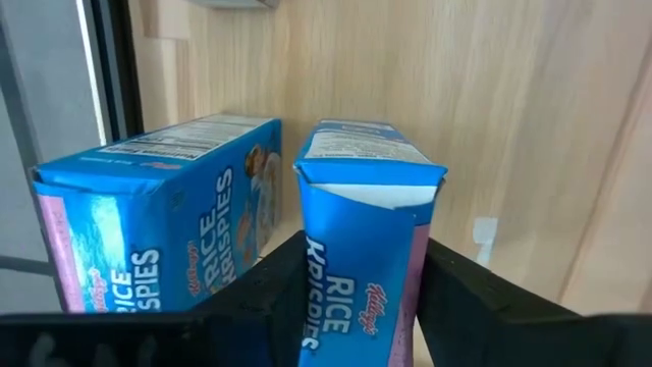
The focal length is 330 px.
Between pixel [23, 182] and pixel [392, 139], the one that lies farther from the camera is pixel [23, 182].
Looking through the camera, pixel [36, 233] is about 1.388 m away.
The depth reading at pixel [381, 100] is 0.192 m.
